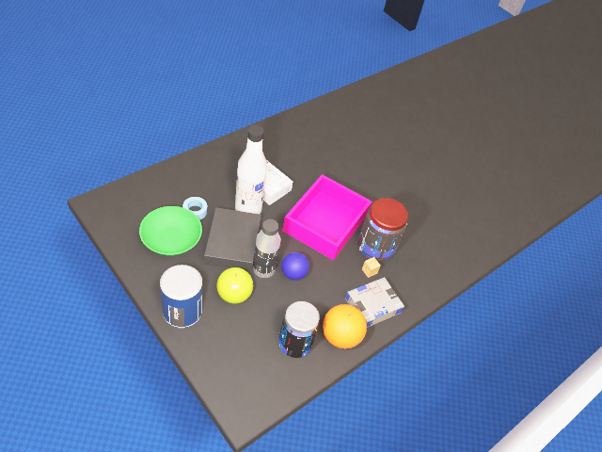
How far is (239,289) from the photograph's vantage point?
1.131 m

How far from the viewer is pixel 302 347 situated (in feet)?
3.561

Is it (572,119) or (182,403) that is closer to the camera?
(572,119)

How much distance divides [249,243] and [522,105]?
94.8 centimetres

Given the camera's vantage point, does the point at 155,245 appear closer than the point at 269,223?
No

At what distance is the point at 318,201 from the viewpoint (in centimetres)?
136.6

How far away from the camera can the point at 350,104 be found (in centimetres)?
159.9

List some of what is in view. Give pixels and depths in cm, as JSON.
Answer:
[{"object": "block", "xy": [371, 266], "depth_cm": 123.7}, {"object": "can", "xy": [182, 296], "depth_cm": 104.4}, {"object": "box", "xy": [375, 301], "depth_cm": 118.8}, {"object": "bowl", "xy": [170, 231], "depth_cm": 125.9}]

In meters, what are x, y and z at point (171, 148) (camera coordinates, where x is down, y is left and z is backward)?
(-0.350, 0.583, -2.697)

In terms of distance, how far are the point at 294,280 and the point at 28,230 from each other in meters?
1.531

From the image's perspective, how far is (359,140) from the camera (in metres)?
1.516

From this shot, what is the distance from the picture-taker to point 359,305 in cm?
117.8

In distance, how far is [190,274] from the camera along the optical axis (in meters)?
1.074

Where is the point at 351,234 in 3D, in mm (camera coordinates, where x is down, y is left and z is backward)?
(17, -110, -1303)

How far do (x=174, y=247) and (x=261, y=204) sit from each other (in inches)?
8.34

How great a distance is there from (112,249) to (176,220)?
0.468 feet

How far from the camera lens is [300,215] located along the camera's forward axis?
1.334 meters

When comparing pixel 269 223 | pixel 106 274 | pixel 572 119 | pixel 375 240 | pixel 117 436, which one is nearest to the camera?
pixel 269 223
